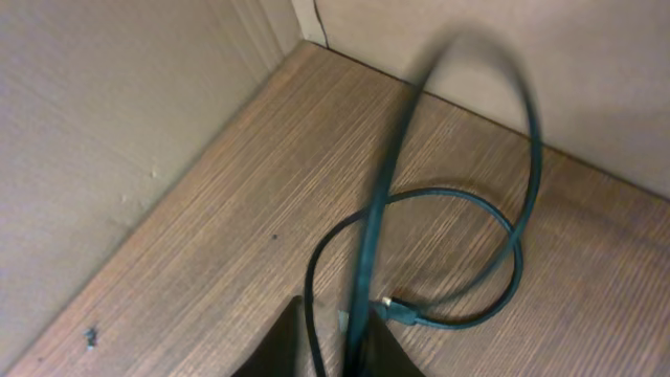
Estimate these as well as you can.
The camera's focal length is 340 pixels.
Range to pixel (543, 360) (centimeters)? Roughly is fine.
22 centimeters.
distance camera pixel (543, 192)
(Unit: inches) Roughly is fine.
Maybe 10 inches.
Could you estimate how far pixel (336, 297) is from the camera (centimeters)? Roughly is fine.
I'd estimate 26 centimeters.
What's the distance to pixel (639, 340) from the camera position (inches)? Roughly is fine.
Depth: 8 inches.
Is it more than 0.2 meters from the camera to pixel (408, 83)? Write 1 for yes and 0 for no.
1
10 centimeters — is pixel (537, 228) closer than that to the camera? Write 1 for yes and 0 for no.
0
